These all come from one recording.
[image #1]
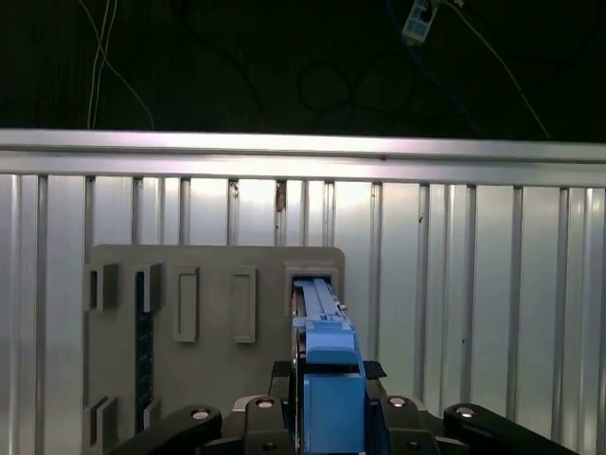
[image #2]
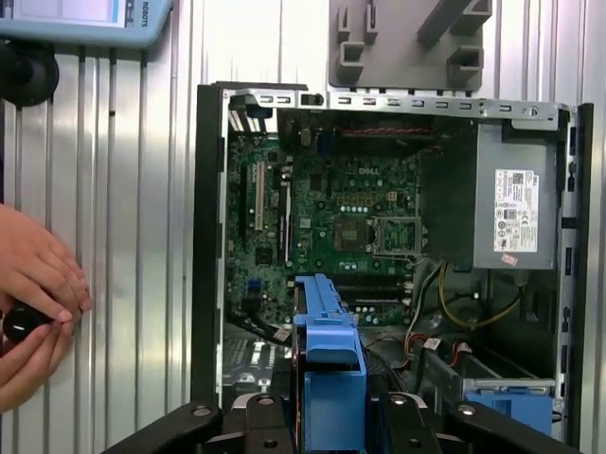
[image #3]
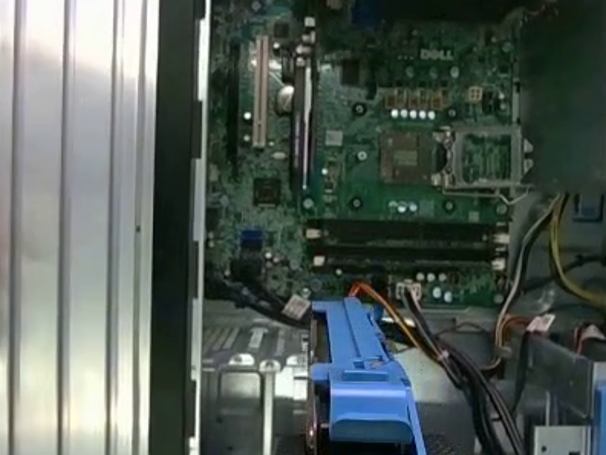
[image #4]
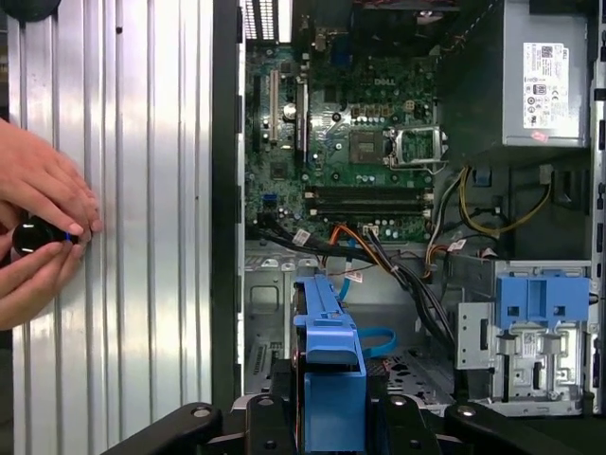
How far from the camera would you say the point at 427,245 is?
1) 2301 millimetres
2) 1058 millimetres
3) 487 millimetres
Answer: 3
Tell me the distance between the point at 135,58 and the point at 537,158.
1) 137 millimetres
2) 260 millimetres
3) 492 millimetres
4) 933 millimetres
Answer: 3
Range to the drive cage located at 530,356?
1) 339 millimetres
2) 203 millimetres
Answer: 1
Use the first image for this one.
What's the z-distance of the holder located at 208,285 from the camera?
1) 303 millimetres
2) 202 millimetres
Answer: 1
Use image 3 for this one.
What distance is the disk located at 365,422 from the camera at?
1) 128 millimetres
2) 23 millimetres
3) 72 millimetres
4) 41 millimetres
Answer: 1
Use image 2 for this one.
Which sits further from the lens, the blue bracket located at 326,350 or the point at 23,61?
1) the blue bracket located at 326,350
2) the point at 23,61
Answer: 2
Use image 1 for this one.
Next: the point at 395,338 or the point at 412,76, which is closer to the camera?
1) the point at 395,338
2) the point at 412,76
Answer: 1
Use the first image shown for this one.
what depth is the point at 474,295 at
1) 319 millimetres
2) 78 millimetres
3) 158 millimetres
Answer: 1
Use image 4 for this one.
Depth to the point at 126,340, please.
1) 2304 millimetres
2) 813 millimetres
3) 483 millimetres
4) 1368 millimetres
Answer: 3
